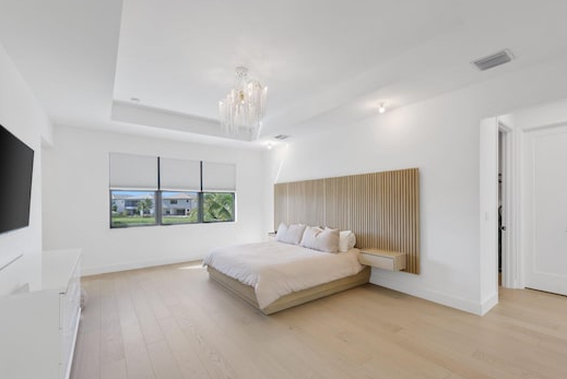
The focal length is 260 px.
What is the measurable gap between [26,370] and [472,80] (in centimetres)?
460

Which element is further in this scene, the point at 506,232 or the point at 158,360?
the point at 506,232

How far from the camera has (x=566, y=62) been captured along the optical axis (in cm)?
247

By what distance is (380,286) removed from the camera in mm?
3973

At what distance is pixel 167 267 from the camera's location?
5.02 metres

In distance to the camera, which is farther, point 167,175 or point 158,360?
point 167,175

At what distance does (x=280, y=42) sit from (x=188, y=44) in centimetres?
91

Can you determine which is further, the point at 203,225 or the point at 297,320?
the point at 203,225

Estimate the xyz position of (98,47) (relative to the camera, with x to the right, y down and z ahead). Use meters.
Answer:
(-1.59, -1.21, 2.21)

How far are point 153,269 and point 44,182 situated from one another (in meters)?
2.29

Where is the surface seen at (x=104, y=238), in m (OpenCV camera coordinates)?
(-3.31, 0.92, 4.58)

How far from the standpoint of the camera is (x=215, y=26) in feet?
7.70

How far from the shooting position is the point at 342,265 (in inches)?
143

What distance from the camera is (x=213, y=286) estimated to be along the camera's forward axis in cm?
388

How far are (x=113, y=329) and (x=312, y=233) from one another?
3051 mm

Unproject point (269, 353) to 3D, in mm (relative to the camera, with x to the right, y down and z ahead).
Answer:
(-129, 1451, 2188)

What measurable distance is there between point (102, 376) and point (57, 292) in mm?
821

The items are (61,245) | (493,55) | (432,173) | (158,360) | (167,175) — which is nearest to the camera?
(158,360)

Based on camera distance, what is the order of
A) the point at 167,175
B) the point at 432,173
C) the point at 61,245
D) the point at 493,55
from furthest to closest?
the point at 167,175 > the point at 61,245 > the point at 432,173 > the point at 493,55

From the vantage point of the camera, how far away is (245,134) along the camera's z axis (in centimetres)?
556

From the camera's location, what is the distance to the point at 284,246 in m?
4.56

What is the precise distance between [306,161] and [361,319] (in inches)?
132

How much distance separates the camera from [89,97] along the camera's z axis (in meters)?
3.23
